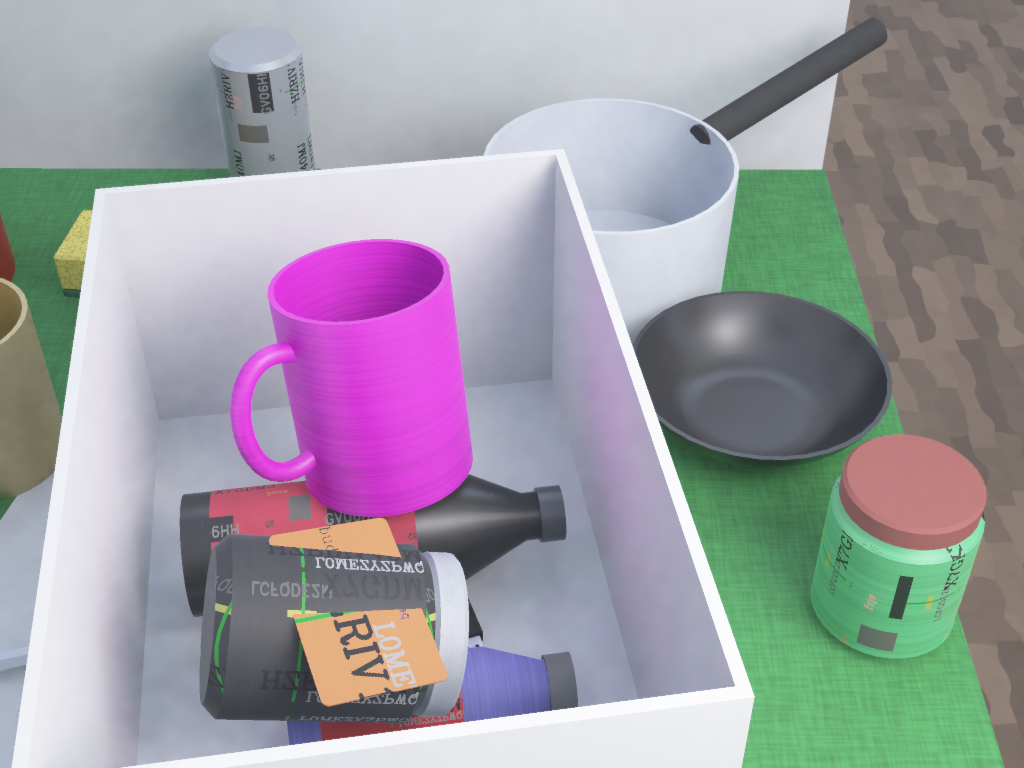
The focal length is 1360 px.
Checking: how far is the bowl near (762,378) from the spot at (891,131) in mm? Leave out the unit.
2012
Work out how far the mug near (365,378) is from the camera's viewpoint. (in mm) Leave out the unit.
638
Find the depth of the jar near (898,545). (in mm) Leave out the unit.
653
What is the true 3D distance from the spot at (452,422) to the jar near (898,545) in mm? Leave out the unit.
225
